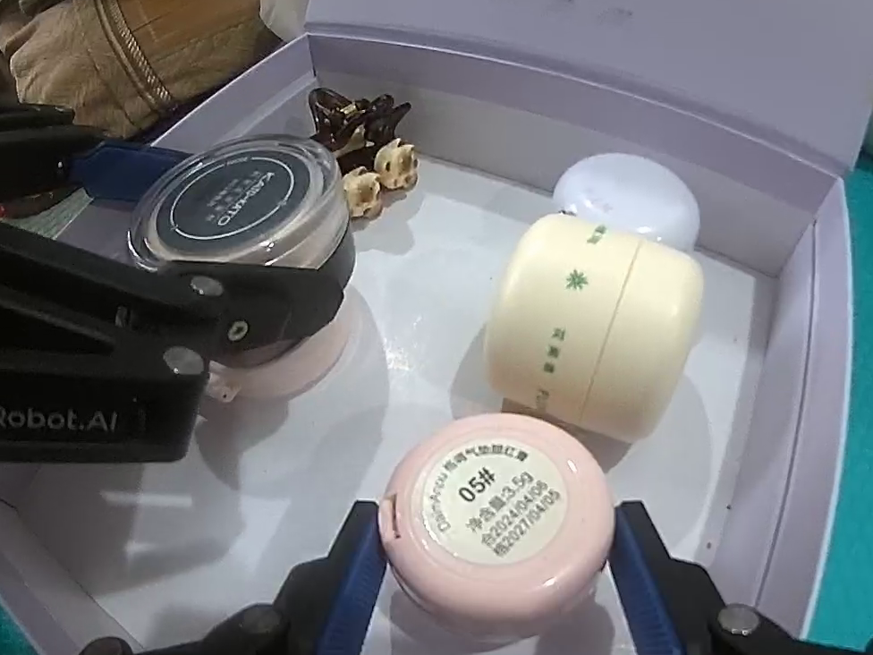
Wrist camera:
**How far is the pink compact at x=498, y=515 located from the small jar at x=265, y=200 (cm)? Roughly is fine.**
As the crow flies, the pink compact at x=498, y=515 to the small jar at x=265, y=200 is 10 centimetres.

**Before the grasp: does the pink compact fit within a 2 centimetres grip aperture?**
no

**Tell me how far into the scene the pink compact sits, measured from the camera. (in cm) Roughly is fine.**
The scene depth at the pink compact is 11 centimetres.

**the depth at the small jar at x=265, y=200 (cm)? Roughly is fine.**
The small jar at x=265, y=200 lies at roughly 13 centimetres from the camera.

